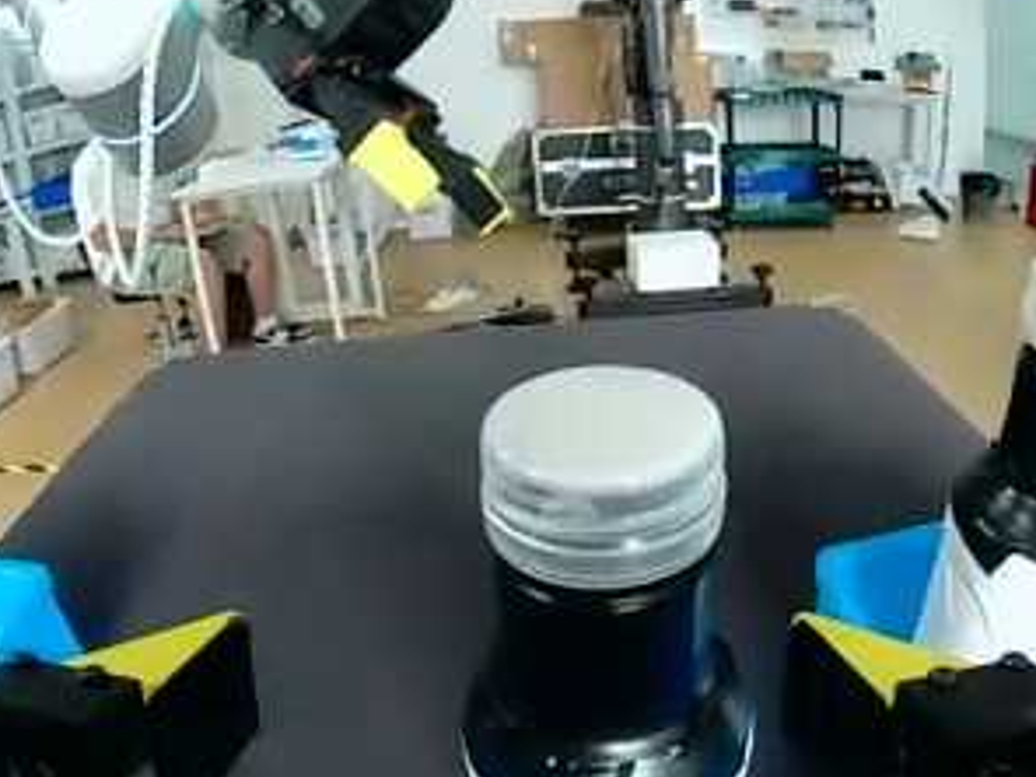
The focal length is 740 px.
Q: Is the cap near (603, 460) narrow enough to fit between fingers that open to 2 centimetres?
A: No.
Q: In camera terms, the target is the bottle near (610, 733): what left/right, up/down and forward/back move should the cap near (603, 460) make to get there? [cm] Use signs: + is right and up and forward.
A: +0.3, -5.2, +1.4
